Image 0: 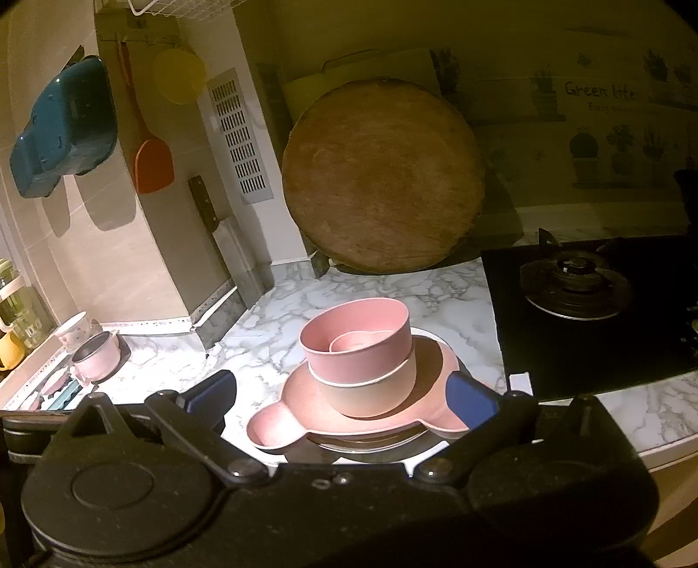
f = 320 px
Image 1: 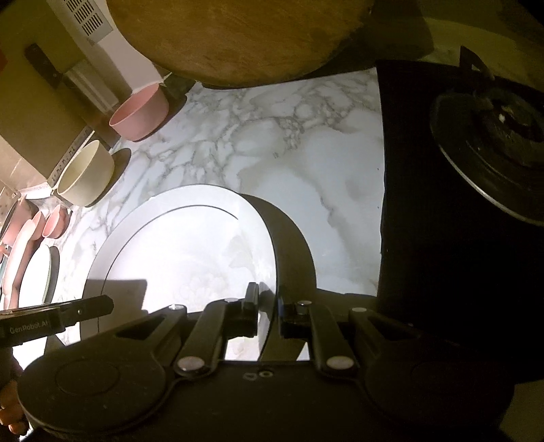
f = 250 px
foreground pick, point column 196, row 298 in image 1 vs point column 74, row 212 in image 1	point column 196, row 298 in image 1
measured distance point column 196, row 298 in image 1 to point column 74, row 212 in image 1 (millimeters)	366
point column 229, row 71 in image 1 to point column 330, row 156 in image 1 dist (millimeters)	231
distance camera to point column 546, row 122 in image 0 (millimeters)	533
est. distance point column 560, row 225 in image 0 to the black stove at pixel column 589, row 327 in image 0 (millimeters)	389
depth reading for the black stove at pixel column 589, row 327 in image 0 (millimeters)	353
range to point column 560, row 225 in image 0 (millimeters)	630
